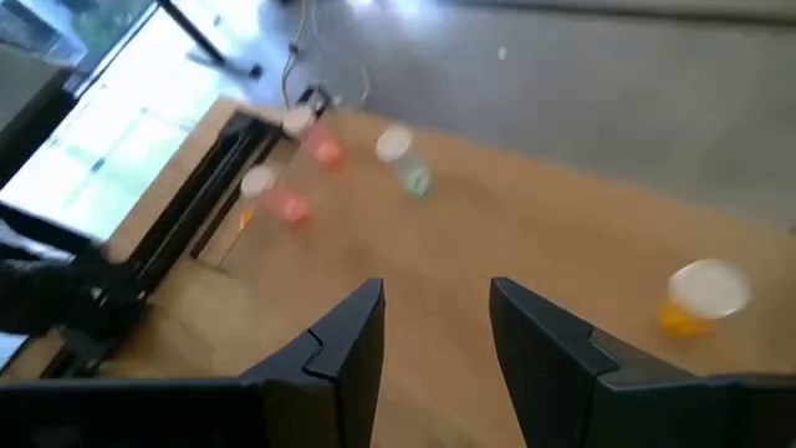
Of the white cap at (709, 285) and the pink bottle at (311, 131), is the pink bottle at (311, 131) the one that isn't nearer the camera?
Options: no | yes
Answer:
yes
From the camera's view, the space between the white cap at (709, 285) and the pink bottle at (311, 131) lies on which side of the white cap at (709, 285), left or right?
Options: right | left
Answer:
left
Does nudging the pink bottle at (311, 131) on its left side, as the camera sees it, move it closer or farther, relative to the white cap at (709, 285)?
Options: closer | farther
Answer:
closer
